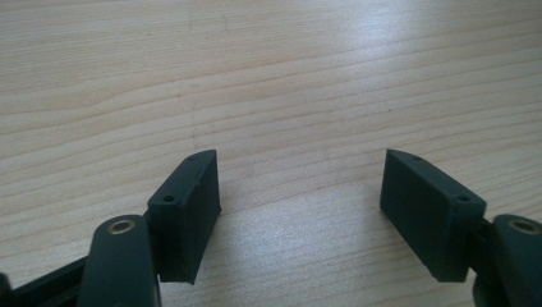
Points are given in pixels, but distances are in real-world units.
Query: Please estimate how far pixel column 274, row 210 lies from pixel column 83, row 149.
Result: 0.092 m
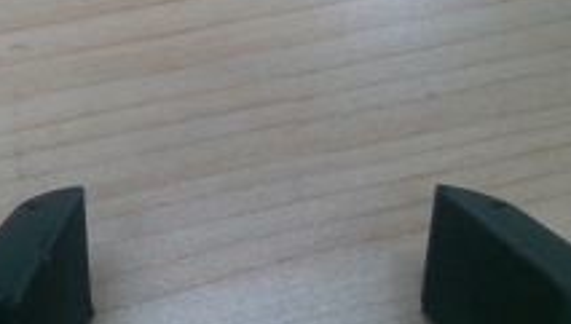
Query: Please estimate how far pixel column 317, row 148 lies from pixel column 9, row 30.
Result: 0.082 m
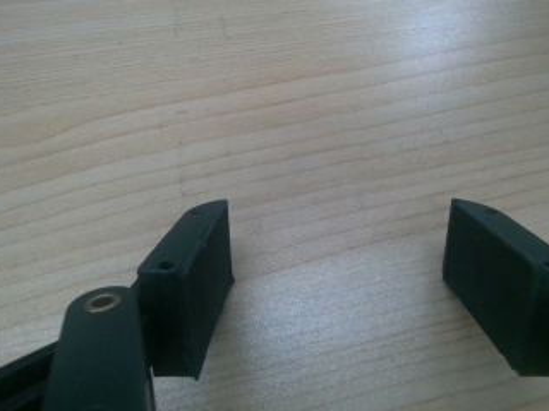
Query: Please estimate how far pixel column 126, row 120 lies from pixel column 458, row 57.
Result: 0.138 m
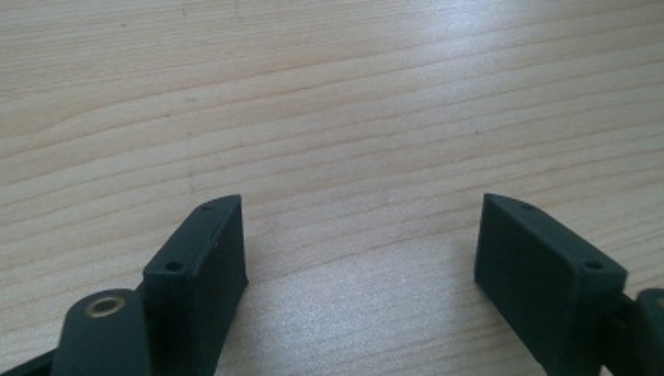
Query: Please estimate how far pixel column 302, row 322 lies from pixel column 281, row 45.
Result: 0.105 m
